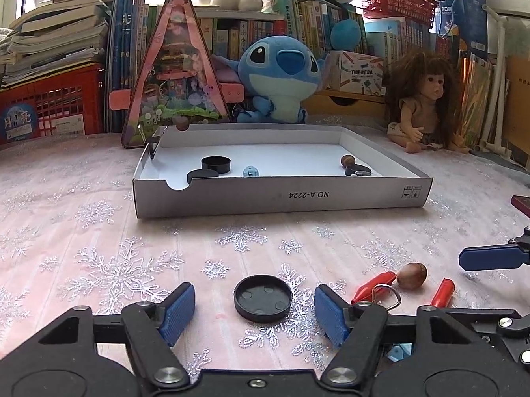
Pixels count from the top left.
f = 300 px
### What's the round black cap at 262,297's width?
It measures about 3.3 cm.

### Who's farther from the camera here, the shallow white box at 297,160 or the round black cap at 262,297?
The shallow white box, by depth.

